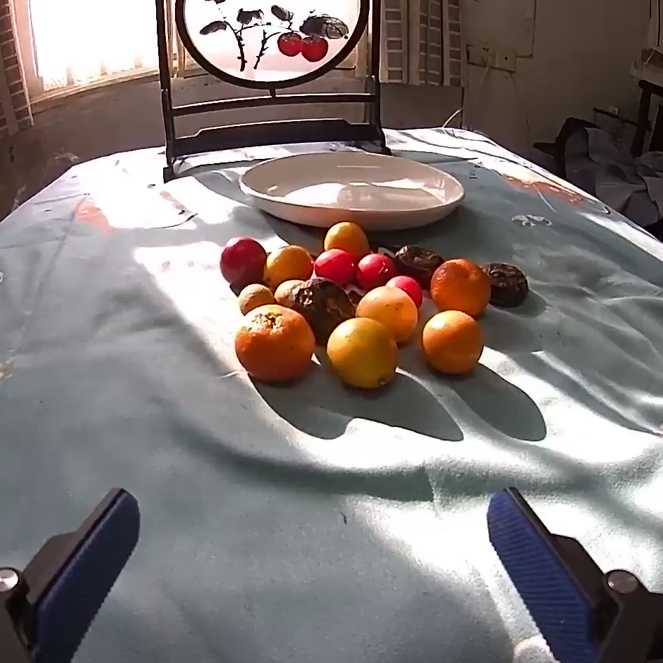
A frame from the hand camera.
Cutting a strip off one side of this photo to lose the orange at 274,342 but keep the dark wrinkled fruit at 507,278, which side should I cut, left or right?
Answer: left
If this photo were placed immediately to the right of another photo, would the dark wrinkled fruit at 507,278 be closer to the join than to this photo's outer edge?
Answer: no
